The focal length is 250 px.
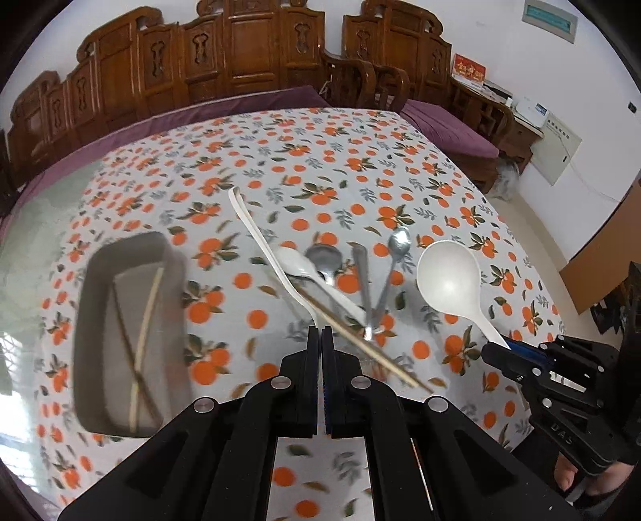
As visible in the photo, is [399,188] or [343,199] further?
[399,188]

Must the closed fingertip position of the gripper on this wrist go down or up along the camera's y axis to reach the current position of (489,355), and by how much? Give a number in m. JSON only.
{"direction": "down", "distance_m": 0.027}

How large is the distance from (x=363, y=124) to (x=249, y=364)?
1.881ft

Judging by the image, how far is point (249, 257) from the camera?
281 mm

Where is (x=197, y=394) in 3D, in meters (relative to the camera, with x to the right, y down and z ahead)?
(-0.117, 0.116, 0.193)

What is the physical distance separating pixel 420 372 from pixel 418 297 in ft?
0.294

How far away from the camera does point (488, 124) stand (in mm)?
888

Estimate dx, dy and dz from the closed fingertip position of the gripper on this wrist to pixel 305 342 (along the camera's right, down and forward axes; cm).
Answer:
(-1.5, 3.4, 10.4)

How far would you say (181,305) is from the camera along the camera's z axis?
0.239 m

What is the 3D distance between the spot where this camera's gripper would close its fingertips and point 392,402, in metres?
0.068

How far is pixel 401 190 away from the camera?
1.247ft

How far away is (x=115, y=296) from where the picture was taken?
229 millimetres

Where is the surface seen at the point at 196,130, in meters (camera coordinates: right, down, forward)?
(-0.297, -0.342, 0.465)

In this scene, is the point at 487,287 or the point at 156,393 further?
the point at 487,287

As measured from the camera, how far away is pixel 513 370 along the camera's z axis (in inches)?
4.74

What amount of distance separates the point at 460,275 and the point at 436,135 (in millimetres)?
860

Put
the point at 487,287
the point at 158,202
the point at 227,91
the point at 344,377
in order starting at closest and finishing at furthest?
the point at 344,377 < the point at 487,287 < the point at 158,202 < the point at 227,91

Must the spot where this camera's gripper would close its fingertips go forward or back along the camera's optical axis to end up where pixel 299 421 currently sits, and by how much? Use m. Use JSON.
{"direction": "back", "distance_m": 0.066}

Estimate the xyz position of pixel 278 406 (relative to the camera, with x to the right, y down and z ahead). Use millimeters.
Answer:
(-13, 43, 70)

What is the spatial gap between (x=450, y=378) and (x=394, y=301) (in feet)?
0.360

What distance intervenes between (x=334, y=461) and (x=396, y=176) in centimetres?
42.9

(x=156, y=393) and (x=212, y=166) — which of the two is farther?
(x=212, y=166)

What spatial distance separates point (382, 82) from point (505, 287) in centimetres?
81.7

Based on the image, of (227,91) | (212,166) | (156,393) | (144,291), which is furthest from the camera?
(227,91)

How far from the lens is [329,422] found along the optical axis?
0.066 meters

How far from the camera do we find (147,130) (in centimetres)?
71.1

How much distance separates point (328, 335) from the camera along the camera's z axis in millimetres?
117
